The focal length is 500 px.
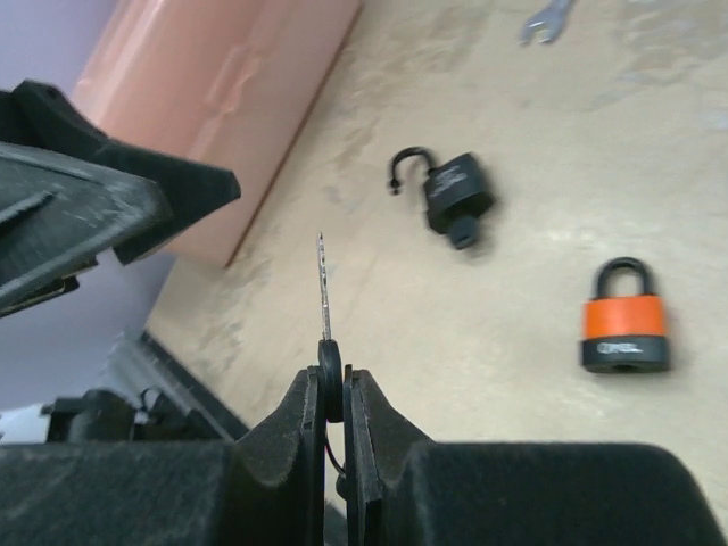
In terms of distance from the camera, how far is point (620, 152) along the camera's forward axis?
0.351 metres

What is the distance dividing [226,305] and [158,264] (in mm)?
225

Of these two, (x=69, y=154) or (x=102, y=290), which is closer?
(x=69, y=154)

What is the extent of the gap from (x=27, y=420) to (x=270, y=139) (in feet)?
1.268

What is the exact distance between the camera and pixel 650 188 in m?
0.330

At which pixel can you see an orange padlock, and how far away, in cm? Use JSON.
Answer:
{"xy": [626, 319], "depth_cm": 28.9}

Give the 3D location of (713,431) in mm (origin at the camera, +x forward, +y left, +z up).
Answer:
(264, -184, -84)

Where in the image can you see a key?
(323, 290)

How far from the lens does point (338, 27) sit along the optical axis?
24.33 inches

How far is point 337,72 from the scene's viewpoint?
62.6cm

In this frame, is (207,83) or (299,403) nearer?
(299,403)

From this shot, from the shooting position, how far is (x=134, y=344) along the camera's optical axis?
72.2 cm

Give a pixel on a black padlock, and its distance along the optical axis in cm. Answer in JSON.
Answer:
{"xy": [452, 191], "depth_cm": 39.7}

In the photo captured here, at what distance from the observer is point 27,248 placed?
0.532 feet

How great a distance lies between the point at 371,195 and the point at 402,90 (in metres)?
0.123

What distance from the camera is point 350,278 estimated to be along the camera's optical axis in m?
0.477

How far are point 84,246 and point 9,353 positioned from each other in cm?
65.3

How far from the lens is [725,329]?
27.7 cm

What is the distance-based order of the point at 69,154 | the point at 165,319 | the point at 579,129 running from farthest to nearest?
1. the point at 165,319
2. the point at 579,129
3. the point at 69,154

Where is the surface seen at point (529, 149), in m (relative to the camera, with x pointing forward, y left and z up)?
(0.400, -0.132, 0.098)
